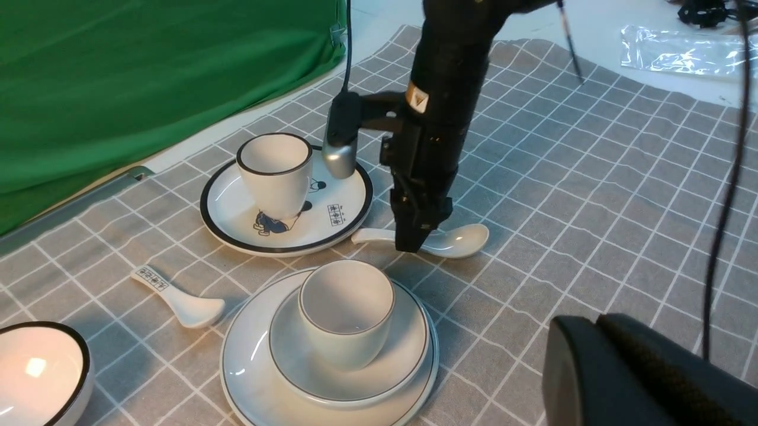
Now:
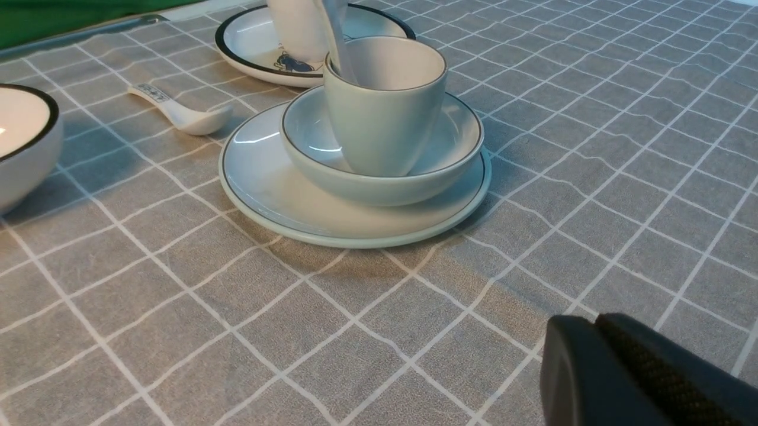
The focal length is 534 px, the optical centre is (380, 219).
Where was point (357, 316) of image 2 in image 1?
out of view
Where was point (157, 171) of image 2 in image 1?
[169, 371]
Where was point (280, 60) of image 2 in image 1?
[258, 220]
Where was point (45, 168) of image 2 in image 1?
[85, 403]
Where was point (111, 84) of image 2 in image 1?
[115, 266]
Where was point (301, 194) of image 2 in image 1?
[289, 391]
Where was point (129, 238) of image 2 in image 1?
out of view
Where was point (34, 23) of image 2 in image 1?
[36, 201]
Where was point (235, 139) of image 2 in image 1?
[231, 339]
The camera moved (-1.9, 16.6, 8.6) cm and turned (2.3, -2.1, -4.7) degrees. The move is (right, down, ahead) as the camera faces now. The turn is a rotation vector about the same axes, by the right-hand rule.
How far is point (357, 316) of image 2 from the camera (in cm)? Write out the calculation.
Match in image 1: out of view, so can't triangulate
Estimated depth ≈ 28.1 cm
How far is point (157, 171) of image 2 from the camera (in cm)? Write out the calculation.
Match in image 1: (169, 371)
Lens distortion: small
With the camera's turn undone = (169, 371) rotated by (-2.3, 2.1, 4.7) degrees = (176, 375)
Shift in y = 375 - 171 = 204 px
Pixels from centre = 375 - 219 = 156 px
Depth = (focal length * move down - pixels from centre * move ahead) / shift = (534 * 16.6 - 156 * 8.6) / 204 = (8864.4 - 1341.6) / 204 = 7522.8 / 204 = 36.9 cm
